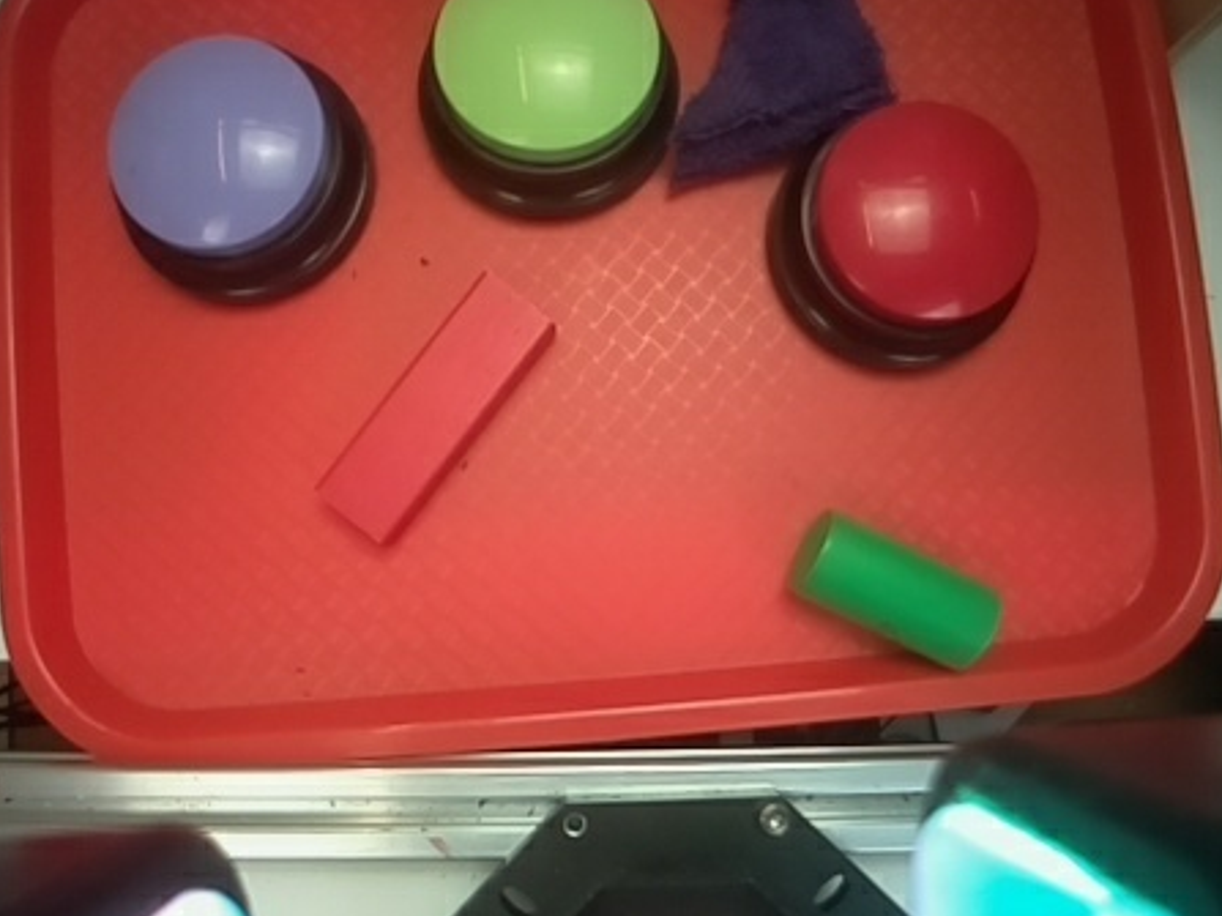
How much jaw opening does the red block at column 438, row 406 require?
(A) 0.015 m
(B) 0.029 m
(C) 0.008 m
B
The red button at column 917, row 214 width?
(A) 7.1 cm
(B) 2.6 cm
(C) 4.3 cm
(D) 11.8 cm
A
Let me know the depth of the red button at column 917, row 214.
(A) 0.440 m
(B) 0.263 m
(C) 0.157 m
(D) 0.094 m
B
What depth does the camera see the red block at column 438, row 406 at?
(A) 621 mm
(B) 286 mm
B
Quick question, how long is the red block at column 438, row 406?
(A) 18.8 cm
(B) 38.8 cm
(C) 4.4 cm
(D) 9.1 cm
D
